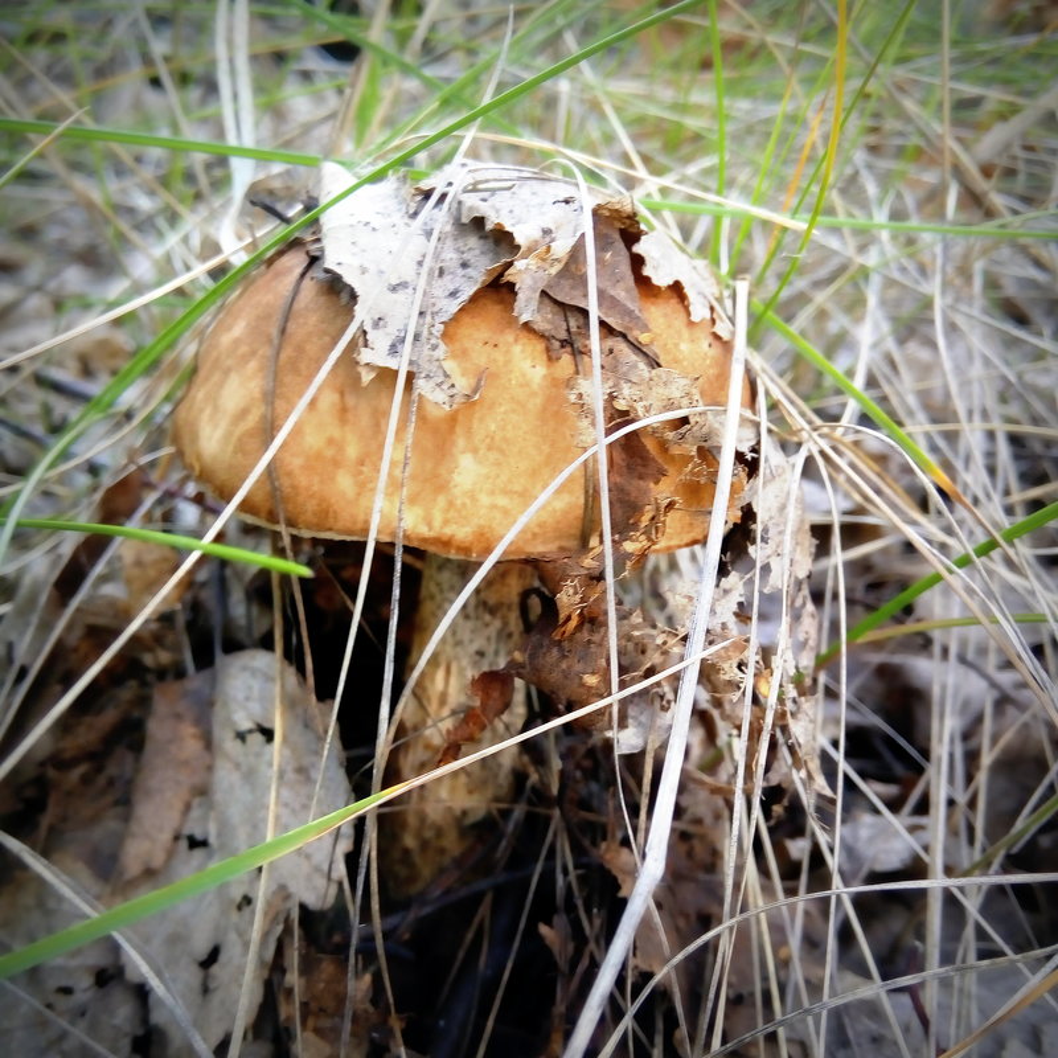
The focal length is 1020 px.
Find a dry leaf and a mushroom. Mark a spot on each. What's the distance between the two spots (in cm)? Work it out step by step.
Dry leaf: at (167, 774), depth ≈ 19.3 cm
Mushroom: at (445, 478), depth ≈ 15.1 cm
Difference across the image ≈ 7.7 cm
Depth difference = 19.3 - 15.1 = 4.2 cm
Distance = √(difference across the image² + depth difference²) = √(7.7² + 4.2²) = 8.8 cm
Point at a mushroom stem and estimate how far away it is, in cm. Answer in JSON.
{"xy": [442, 710], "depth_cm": 19.5}
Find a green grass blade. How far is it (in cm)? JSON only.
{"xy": [858, 400], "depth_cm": 18.7}
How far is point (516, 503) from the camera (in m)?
0.151
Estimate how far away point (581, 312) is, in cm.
15.7
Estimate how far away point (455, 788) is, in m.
0.197
